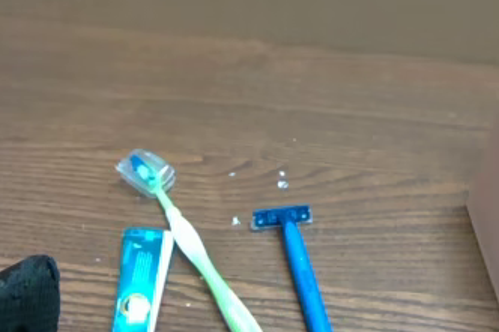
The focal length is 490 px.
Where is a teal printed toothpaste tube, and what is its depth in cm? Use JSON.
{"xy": [148, 242], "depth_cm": 30.3}
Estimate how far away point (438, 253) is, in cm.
32.8
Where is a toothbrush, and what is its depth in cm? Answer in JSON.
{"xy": [145, 172], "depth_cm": 34.8}
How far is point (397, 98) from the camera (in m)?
0.516
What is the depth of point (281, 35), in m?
0.616
